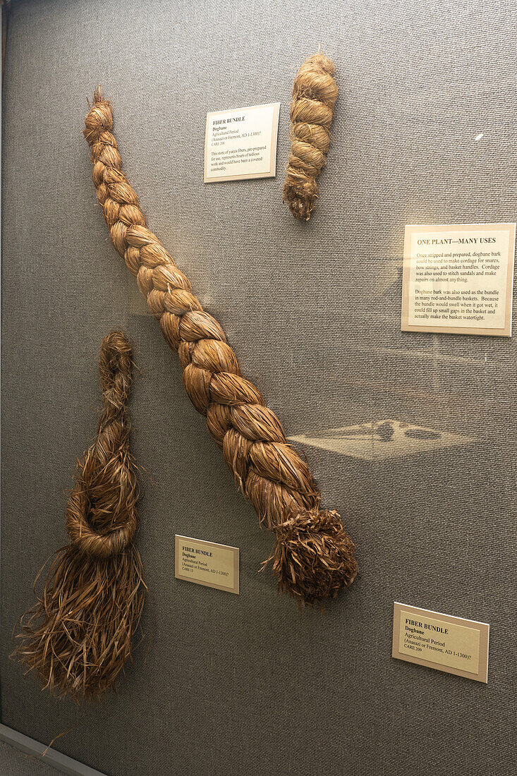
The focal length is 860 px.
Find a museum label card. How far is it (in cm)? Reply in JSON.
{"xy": [459, 279], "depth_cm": 90.4}
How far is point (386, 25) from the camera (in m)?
0.94
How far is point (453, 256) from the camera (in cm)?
90.8
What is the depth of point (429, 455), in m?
0.94
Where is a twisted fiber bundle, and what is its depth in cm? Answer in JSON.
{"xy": [223, 391], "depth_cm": 99.8}
